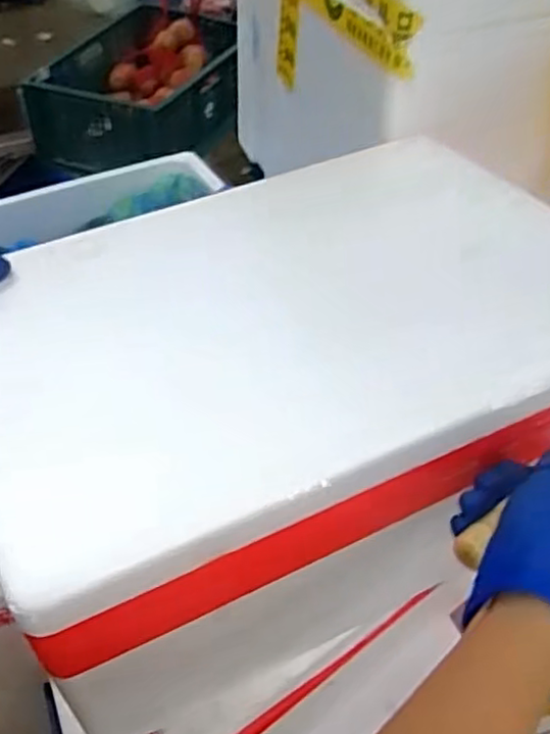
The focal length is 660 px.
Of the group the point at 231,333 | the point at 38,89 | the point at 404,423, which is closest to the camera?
the point at 404,423

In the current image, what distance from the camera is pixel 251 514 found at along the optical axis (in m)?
0.34

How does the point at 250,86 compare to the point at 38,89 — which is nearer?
the point at 250,86

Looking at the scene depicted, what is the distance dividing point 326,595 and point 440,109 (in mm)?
438

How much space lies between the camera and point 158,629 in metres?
0.35

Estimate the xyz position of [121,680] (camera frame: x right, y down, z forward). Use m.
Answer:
(-0.091, 0.188, 0.367)

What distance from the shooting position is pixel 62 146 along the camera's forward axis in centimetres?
189.0

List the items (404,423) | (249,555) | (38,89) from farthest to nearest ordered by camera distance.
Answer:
(38,89)
(404,423)
(249,555)

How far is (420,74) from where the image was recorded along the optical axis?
61.6 centimetres

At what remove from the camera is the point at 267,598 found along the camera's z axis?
393 millimetres

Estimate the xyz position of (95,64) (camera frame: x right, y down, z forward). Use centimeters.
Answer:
(-54.9, -88.2, 213.6)

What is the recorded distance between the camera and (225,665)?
42.6cm

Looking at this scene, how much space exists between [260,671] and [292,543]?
0.16 m

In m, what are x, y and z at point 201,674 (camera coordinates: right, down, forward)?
(-0.049, 0.207, 0.416)

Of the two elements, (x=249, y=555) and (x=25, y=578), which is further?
(x=249, y=555)

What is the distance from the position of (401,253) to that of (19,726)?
118.0 centimetres

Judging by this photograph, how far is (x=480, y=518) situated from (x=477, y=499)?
0.01 m

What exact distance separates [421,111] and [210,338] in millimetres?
326

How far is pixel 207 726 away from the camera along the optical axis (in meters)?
0.45

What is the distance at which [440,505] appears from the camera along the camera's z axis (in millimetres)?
444

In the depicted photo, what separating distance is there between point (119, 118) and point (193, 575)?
5.755ft

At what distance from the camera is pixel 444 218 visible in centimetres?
56.0

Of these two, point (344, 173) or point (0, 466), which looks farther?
point (344, 173)
